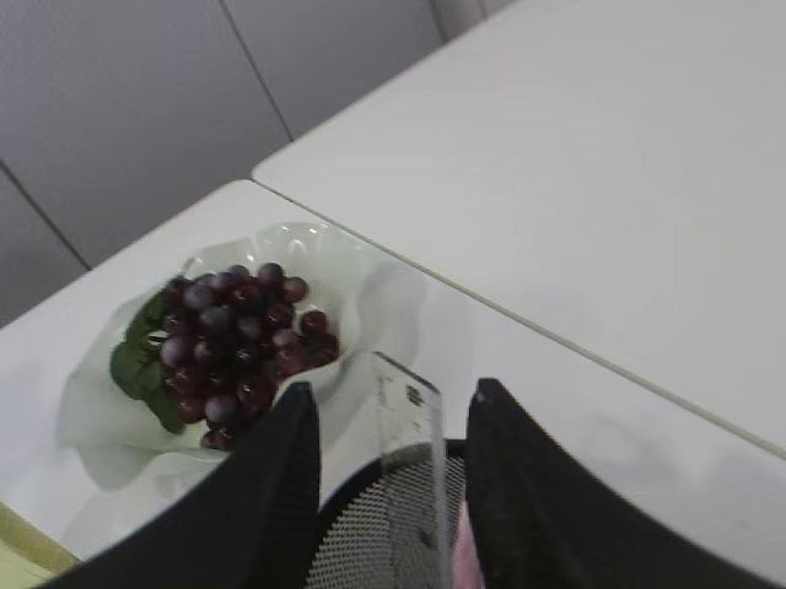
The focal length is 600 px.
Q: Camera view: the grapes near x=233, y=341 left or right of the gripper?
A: Left, I think.
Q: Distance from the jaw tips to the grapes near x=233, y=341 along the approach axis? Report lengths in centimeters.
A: About 22.3 cm.
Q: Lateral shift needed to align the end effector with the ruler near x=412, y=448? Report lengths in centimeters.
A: 0.7 cm right.
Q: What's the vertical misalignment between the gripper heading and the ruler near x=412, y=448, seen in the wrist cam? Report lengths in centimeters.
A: Nudge it 4.0 cm down.
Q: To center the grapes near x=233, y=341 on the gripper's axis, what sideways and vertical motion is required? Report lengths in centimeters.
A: Shift 9.2 cm left and 12.0 cm down.
